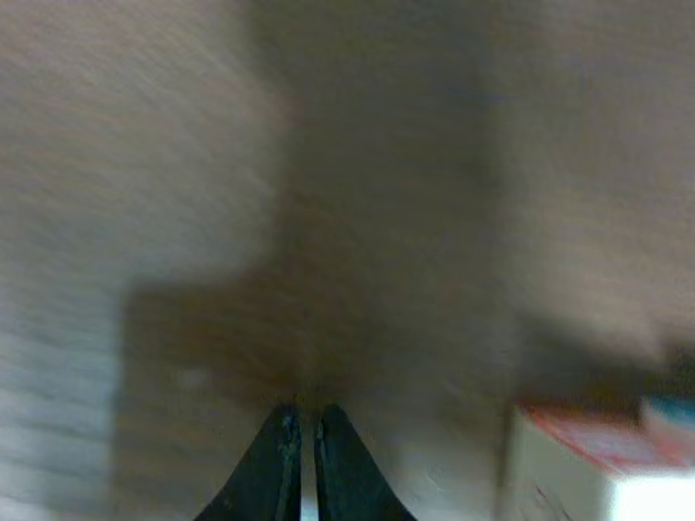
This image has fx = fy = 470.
The distance between the lens and pixel (243, 486) is 6.0 centimetres.
The vector from pixel (243, 486) to pixel (671, 107) has a length of 12.1 centimetres.
The 3D distance between pixel (312, 308) and pixel (507, 200) comes to 4.9 centimetres.
The distance between the lens and pixel (125, 452) is 9.1 centimetres.
The distance from the camera to pixel (507, 200) comes out to 10.6 centimetres.
Of pixel (68, 165) and pixel (671, 107), the one nearer the lens is pixel (68, 165).
